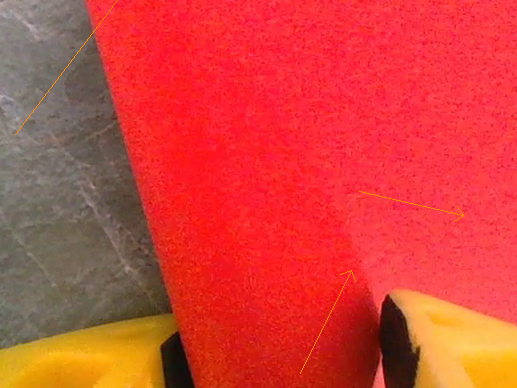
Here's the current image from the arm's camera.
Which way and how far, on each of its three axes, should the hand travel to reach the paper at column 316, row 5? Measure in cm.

Roughly 1 cm right, 5 cm up and 2 cm forward.

